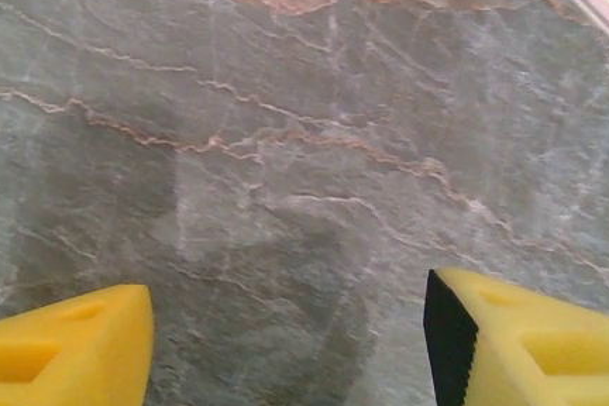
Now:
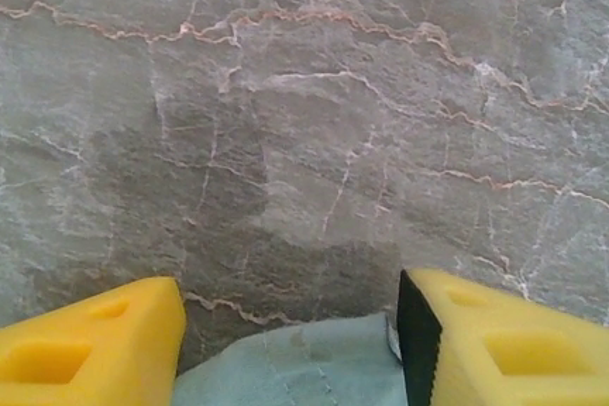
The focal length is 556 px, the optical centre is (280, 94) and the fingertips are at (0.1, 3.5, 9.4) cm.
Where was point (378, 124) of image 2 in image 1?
[378, 251]
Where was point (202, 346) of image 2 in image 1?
out of view
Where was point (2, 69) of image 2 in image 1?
[28, 164]
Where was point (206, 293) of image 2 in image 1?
out of view
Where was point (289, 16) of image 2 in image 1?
[312, 139]
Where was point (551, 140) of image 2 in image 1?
[524, 277]
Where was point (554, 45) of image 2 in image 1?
[536, 189]
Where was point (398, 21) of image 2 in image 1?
[407, 154]
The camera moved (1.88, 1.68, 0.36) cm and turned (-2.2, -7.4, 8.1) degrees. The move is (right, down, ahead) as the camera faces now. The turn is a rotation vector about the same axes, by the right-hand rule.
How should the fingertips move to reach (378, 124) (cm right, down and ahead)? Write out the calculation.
Match in image 1: (378, 251)
Lens distortion: small
With the camera's turn undone = (378, 251) rotated by (2.2, 7.4, -8.1) degrees = (473, 212)
Shift in x = 473 - 378 = 95 px
Pixels from centre = 473 - 280 = 193 px
Depth = (focal length * move right - pixels from centre * move ahead) / shift = (556 * 1.88 - 193 * 0.36) / 95 = (1045.28 - 69.48) / 95 = 975.8 / 95 = 10.3 cm
Right of the camera = (x - centre x) * depth / focal length = (378 - 280) * 10.3 / 556 = 1.8 cm
Down from the camera = (y - centre y) * depth / focal length = (124 - 94) * 10.3 / 556 = 0.6 cm
Offset = (right, down, depth) - fingertips = (1.8, 0.6, 10.3) - (0.1, 3.5, 9.4) = (1.7, -2.9, 0.9) cm
If I closed now, would that point be between the fingertips? no
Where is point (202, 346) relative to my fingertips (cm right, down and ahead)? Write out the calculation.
Match in image 1: out of view, so can't triangulate
Depth: about 9.3 cm
Right of the camera = (x - centre x) * depth / focal length = (202 - 280) * 9.3 / 556 = -1.3 cm
Down from the camera = (y - centre y) * depth / focal length = (346 - 94) * 9.3 / 556 = 4.2 cm
Offset = (right, down, depth) - fingertips = (-1.3, 4.2, 9.3) - (0.1, 3.5, 9.4) = (-1.4, 0.7, -0.1) cm
If I closed now, would that point be between the fingertips? yes
